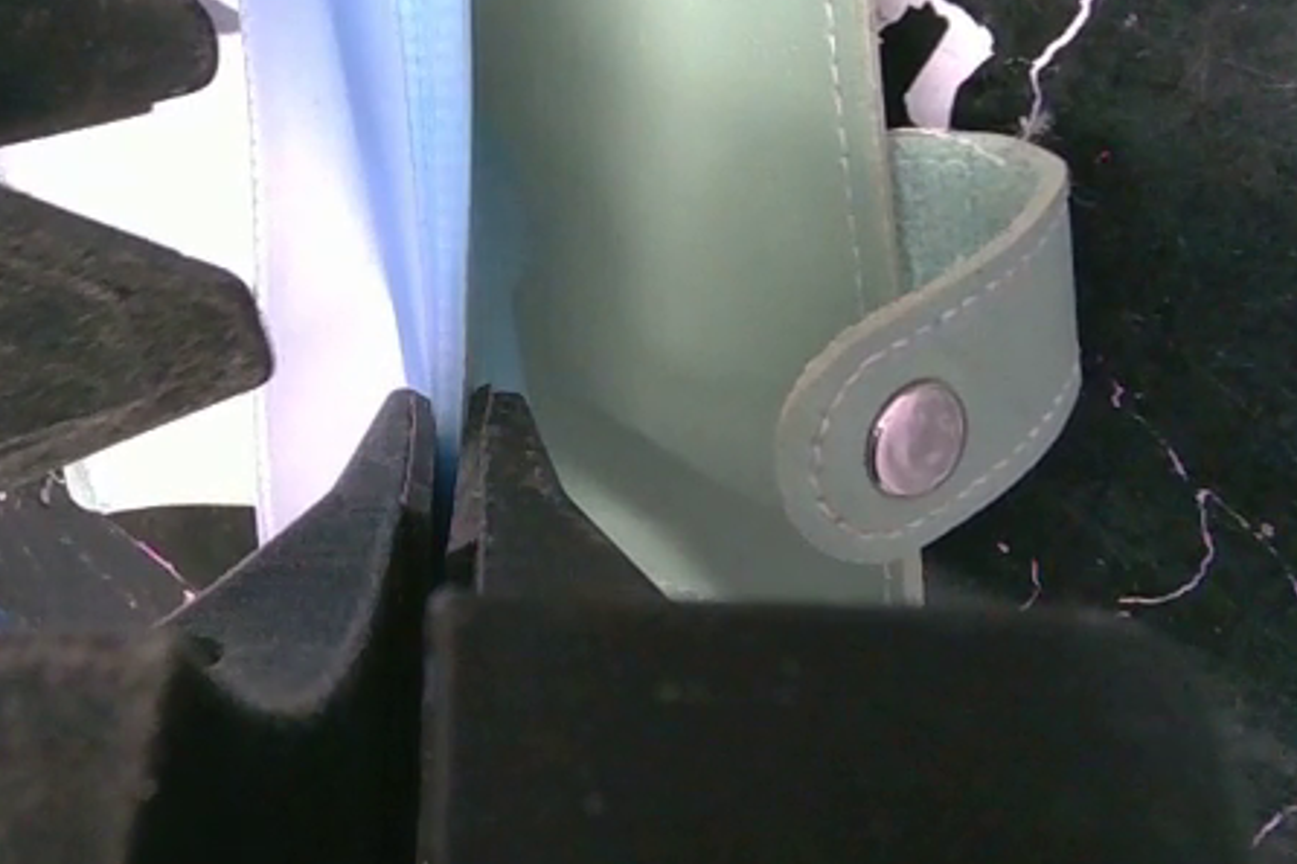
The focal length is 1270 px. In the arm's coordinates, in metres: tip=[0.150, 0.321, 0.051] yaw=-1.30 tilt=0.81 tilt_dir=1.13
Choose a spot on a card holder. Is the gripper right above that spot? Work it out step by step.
Card holder: at (772, 312)
Spot straight below the gripper: (624, 320)
Gap right in the image ≈ 0.034 m
Gap up in the image ≈ 0.019 m
Image right, in the arm's axes = (cos(yaw), sin(yaw)) = (cos(-1.30), sin(-1.30)) = (0.267, -0.964)
Image up, in the arm's axes = (-sin(yaw), cos(yaw)) = (0.964, 0.267)
Move = gap right * image right + gap up * image up = 0.034 * (0.267, -0.964) + 0.019 * (0.964, 0.267) = (0.027, -0.028) m
New position = tip + move = (0.150, 0.321) + (0.027, -0.028) = (0.177, 0.293) m
Length of the move = sqrt(0.027^2 + (-0.028)^2) = 0.039 m
Lined up (within 0.02 m)? 0.039 >= 0.02, so no
